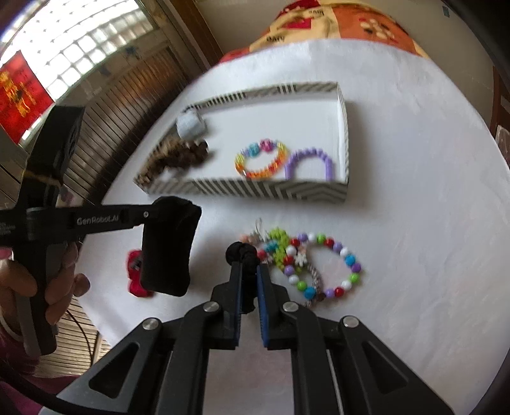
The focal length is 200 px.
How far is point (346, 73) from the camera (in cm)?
28.5
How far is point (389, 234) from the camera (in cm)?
15.6
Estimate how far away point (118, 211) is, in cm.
11.7
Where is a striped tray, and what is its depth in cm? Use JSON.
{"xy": [255, 188], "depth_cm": 21.5}
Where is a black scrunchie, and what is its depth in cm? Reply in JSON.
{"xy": [243, 255], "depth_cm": 12.8}
